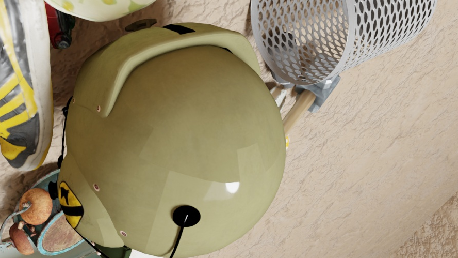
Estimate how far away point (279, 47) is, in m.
0.692
